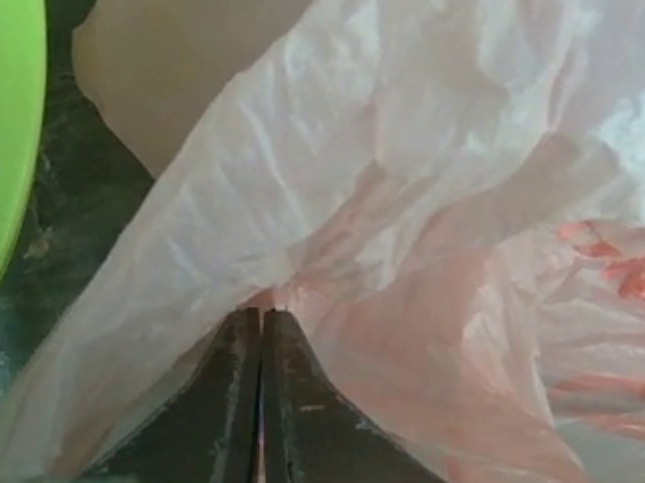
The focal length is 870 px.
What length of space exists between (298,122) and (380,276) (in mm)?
36

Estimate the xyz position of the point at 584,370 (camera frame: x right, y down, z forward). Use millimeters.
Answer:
(54, 27, 183)

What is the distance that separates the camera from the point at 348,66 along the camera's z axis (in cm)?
10.9

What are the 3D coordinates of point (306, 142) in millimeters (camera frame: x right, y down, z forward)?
(-2, -13, 111)

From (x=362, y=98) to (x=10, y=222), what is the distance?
0.152ft

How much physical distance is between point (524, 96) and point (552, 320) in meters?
0.07

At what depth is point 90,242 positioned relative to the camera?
0.17 meters

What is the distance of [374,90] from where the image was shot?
0.11 meters

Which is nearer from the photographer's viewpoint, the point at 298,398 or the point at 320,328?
the point at 298,398

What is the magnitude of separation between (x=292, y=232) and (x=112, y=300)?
0.98 inches

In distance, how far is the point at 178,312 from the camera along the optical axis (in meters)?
0.11

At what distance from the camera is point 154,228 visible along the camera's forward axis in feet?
0.36

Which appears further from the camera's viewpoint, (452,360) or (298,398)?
(452,360)

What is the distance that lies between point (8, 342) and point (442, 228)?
8.7 cm

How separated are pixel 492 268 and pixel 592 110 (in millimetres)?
51

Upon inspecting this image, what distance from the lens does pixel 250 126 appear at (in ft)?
0.36

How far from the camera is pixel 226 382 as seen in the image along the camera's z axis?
4.32 inches

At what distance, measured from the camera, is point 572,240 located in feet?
0.55

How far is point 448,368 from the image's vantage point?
0.520 ft

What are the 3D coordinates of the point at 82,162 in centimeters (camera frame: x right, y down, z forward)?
(-4.7, -1.6, 16.7)
